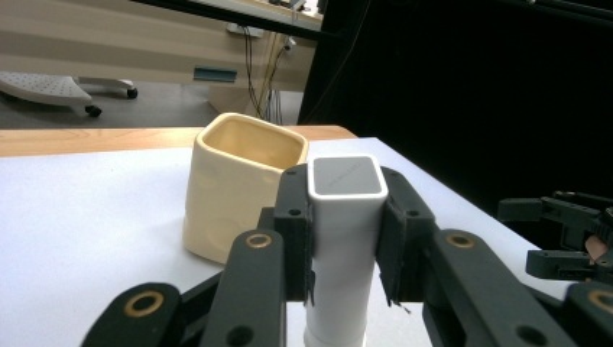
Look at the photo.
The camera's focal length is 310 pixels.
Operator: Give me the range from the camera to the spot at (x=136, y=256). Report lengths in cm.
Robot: 25.8 cm
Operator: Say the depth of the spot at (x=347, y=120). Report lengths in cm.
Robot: 168.7 cm
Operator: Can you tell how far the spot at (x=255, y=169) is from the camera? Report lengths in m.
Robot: 0.219 m
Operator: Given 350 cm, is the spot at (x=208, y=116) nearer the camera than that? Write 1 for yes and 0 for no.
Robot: 1
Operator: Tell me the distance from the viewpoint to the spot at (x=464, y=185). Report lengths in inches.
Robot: 49.2 in
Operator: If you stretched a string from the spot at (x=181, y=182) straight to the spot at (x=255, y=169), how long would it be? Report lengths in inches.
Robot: 6.8 in
